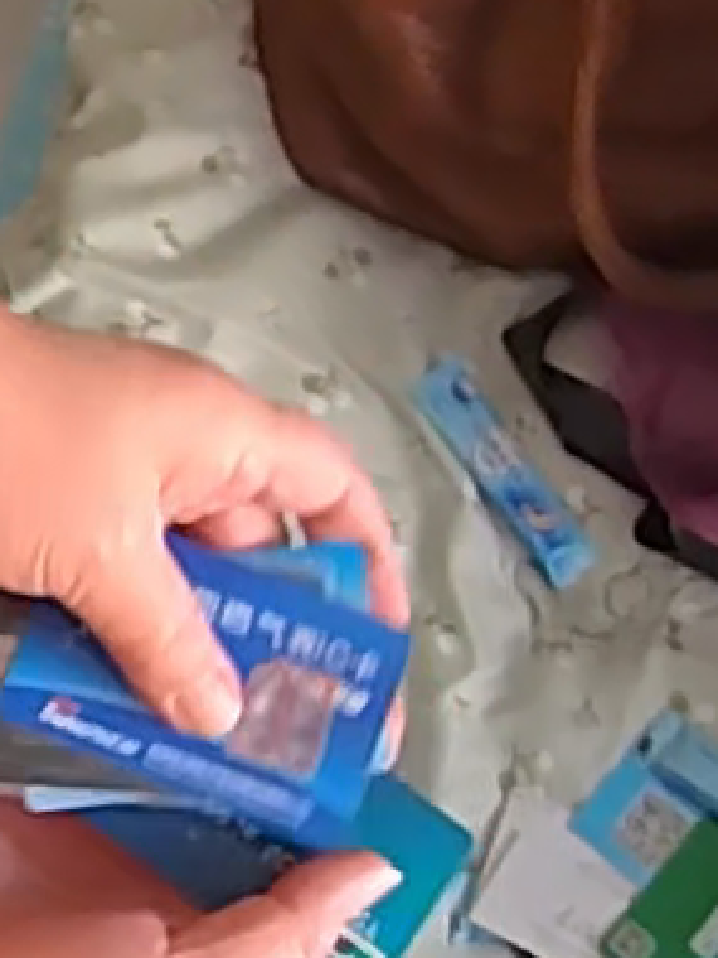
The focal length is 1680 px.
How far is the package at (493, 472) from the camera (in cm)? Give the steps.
Endpoints: (426, 369), (580, 576)
True span ≈ 10.9 cm
Span in pixels = √((580 - 426)² + (576 - 369)²) = 258 px
Depth = focal length × true span / span in pixels = 1680 × 10.9 / 258 = 71.0 cm
